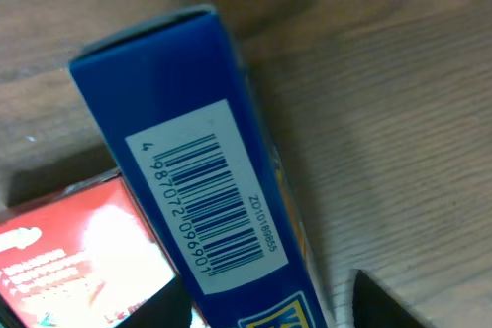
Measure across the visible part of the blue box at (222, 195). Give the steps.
True size ≈ 2.6 cm
Opposite edges: (156, 230), (277, 167)
Size in the image = √((277 - 156)² + (230 - 167)²) = 136 px
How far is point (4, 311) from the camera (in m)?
0.149
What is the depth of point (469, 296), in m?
0.203
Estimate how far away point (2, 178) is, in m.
0.151
